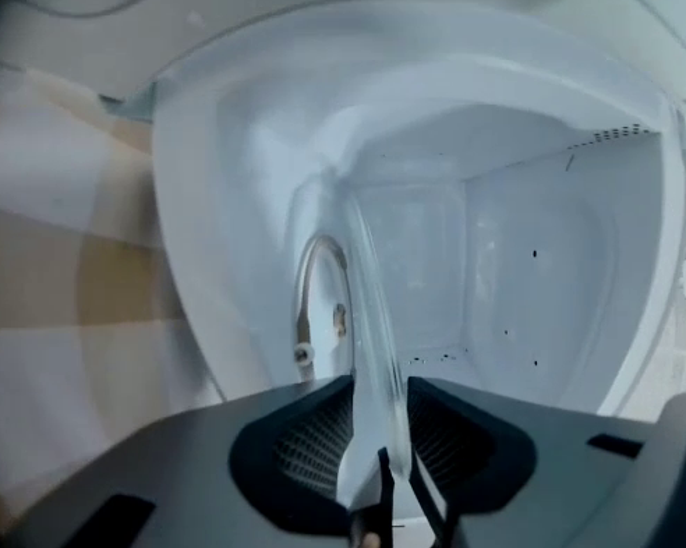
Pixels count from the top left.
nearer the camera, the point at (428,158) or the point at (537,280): the point at (537,280)
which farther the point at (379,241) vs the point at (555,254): the point at (379,241)
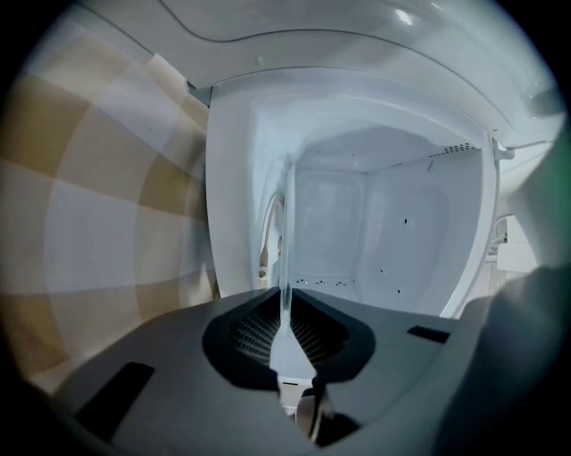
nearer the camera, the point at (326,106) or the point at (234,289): the point at (326,106)
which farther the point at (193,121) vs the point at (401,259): the point at (401,259)
